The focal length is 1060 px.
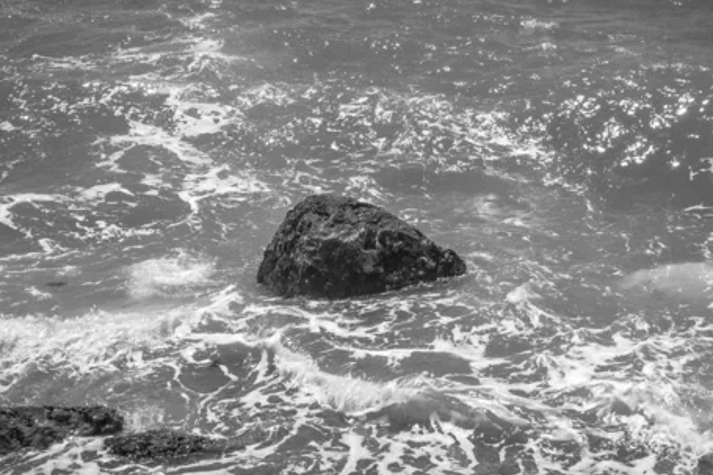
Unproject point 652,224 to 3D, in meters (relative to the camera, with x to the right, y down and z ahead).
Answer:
(3.76, -0.16, 13.35)

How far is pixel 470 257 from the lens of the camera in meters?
12.4

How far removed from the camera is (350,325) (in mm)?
10956

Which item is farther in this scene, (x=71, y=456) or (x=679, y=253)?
(x=679, y=253)

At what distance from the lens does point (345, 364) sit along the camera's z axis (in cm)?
1022

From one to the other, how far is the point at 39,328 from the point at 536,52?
34.3 ft

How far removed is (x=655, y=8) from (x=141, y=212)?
36.2 feet

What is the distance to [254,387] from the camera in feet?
32.9

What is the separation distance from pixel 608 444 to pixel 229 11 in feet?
48.8

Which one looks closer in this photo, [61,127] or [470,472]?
[470,472]

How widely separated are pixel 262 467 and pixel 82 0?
16289 millimetres

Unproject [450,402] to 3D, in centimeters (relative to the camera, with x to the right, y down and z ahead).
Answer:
(85, 148, 947)

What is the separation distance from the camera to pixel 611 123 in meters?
15.9

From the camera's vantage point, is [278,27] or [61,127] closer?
[61,127]

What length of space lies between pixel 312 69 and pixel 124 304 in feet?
26.2

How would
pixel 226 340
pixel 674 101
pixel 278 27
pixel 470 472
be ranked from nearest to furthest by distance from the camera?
pixel 470 472 → pixel 226 340 → pixel 674 101 → pixel 278 27

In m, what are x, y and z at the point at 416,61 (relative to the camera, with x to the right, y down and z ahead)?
(1.04, -3.05, 18.49)

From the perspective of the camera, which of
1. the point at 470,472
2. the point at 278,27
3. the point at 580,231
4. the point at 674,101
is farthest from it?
the point at 278,27

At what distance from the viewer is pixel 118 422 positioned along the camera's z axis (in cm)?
924

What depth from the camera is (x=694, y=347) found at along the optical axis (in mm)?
10299

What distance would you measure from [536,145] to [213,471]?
868 cm

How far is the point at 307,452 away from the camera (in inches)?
351

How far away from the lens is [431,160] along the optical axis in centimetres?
1528
